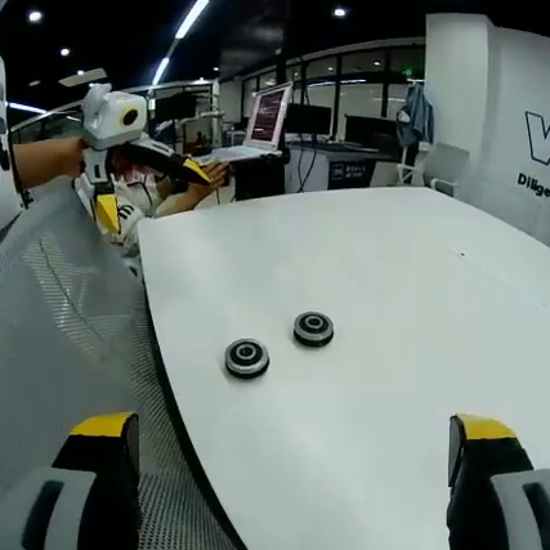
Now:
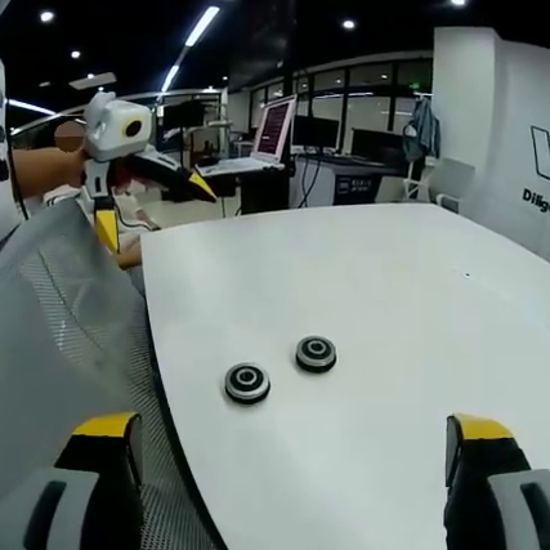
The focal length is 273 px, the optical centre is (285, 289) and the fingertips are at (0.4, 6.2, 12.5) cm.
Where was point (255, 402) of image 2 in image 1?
[254, 377]
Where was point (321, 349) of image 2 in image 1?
[318, 324]
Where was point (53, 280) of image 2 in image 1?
[53, 268]
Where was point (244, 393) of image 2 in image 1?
[243, 368]
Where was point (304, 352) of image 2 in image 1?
[302, 327]
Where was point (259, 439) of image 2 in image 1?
[259, 416]
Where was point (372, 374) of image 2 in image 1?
[369, 349]
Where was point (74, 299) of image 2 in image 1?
[76, 290]
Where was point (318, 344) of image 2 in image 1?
[316, 319]
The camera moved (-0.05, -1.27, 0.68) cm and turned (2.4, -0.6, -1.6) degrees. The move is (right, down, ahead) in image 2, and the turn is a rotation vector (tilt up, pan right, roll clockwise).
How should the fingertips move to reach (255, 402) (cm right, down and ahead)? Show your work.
Same point in image 1: (254, 377)
Lens distortion: too large to triangulate
Estimated depth: about 24.0 cm
Right of the camera: about -2.8 cm
Down from the camera: about 10.6 cm
Offset = (right, down, depth) - fingertips = (-2.8, 10.6, 24.0) - (0.4, 6.2, 12.5) = (-3.2, 4.4, 11.5) cm
Is that point where the fingertips would close? no
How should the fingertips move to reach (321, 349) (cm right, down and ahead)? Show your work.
Same point in image 1: (318, 324)
Lens distortion: too large to triangulate
Estimated depth: about 28.4 cm
Right of the camera: about 3.8 cm
Down from the camera: about 6.4 cm
Offset = (right, down, depth) - fingertips = (3.8, 6.4, 28.4) - (0.4, 6.2, 12.5) = (3.4, 0.2, 15.9) cm
Is that point where the fingertips would close? no
